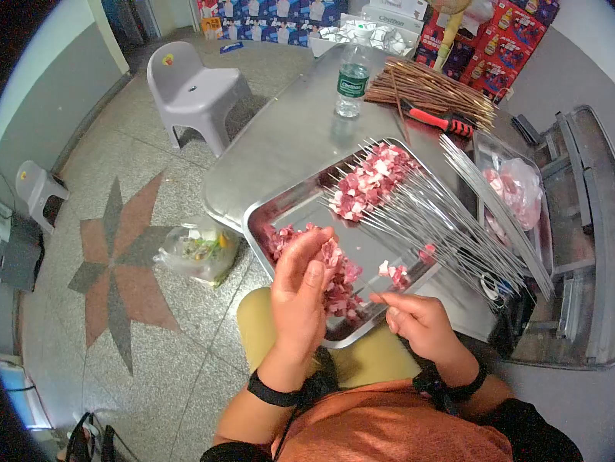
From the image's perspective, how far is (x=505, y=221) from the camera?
356 millimetres

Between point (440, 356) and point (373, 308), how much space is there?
150 millimetres

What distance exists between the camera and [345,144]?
0.56 m

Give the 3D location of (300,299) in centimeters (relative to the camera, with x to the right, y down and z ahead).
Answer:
(-0.8, 6.6, 22.3)

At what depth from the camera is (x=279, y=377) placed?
227 millimetres

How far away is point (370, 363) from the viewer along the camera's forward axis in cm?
37.2

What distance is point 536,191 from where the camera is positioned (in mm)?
324

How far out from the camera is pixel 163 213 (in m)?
1.01

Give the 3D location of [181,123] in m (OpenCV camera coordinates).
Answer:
(-0.657, -0.547, 0.996)

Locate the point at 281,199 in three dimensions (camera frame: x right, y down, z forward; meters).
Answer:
(-0.048, -0.058, 0.435)

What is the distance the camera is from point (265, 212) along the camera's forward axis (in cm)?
42.5

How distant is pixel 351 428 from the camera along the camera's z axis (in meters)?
0.21

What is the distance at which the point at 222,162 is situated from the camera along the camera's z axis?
1.594ft
